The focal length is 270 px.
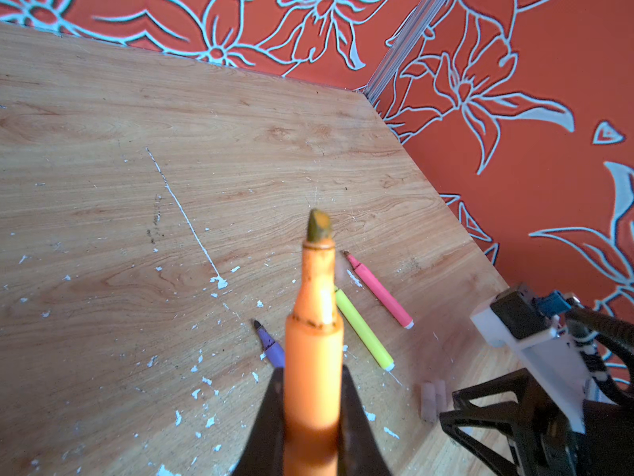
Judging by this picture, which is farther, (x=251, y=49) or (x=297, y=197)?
(x=251, y=49)

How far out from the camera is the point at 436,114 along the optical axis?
0.675 meters

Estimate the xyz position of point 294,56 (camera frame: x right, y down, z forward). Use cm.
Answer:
(-5.0, -36.4, 56.0)

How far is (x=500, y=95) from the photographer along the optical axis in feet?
1.893

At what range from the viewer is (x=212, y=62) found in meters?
0.477

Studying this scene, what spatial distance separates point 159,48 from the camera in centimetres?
41.5

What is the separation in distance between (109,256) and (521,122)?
0.730 meters

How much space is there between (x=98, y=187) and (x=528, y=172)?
732 millimetres

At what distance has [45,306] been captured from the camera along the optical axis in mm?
190

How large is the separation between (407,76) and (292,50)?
333mm

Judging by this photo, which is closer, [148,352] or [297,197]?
[148,352]

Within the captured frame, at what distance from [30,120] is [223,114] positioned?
0.710 ft

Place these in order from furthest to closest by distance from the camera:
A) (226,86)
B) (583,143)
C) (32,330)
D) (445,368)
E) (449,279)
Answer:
(583,143), (449,279), (226,86), (445,368), (32,330)

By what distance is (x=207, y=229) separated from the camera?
0.943ft

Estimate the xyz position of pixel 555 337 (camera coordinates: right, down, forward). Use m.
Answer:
(0.175, 0.068, 0.207)

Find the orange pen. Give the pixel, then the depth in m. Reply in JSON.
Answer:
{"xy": [315, 329], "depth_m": 0.065}

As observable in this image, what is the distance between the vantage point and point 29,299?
0.613ft

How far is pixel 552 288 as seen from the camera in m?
0.588
